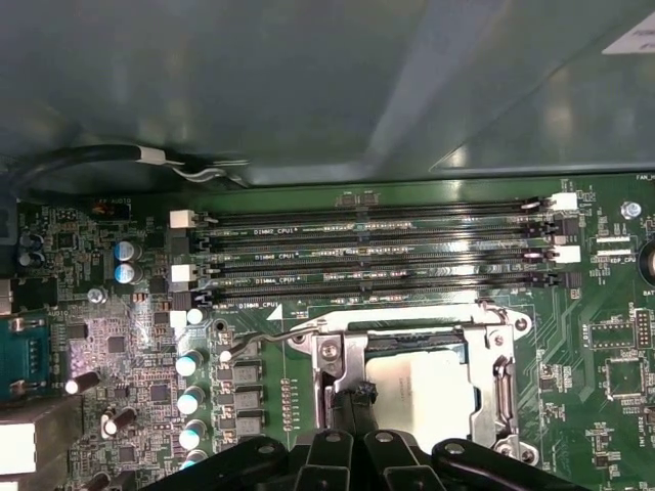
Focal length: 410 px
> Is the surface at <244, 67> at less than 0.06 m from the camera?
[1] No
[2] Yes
1
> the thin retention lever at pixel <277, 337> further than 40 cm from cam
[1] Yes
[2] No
2
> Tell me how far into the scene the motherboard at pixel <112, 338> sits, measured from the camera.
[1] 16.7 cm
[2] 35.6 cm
1
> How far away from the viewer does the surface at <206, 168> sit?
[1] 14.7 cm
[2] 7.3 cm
1
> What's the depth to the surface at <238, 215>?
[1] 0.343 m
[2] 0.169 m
2
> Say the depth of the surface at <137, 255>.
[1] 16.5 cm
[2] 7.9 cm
1
